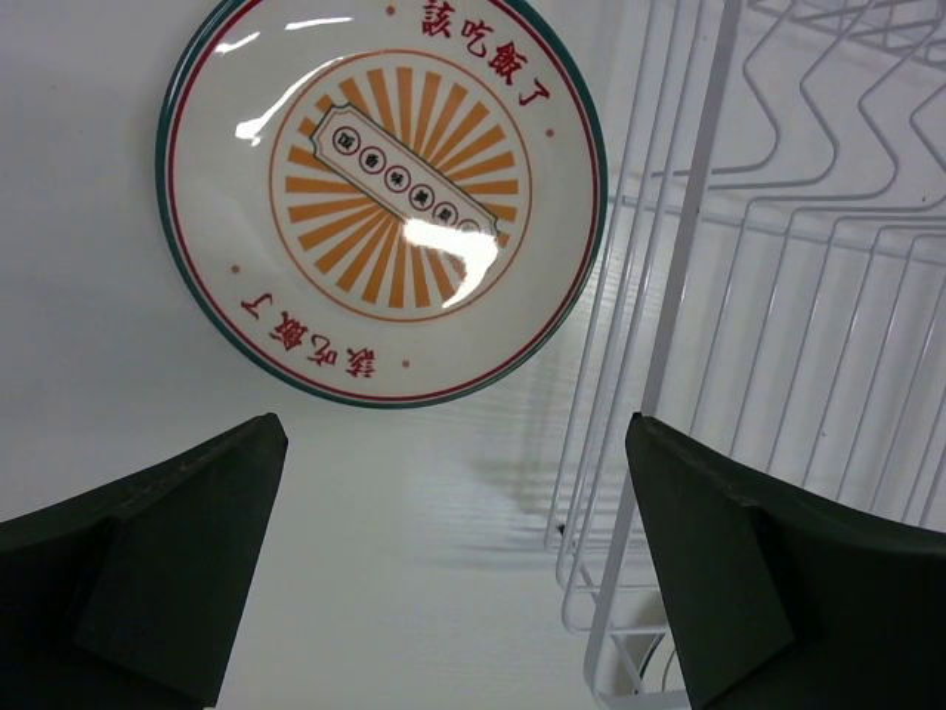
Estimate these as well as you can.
1. The white plate at (382, 191): how far in front of the fingers, along the direction the hand points?
A: 3.3 inches
B: 1.8 inches
C: 6.0 inches
C
2. Looking at the image, how far left or right of the fingertips is the white plate at (382, 191)?
A: 1.5 inches right
B: 1.5 inches left
B
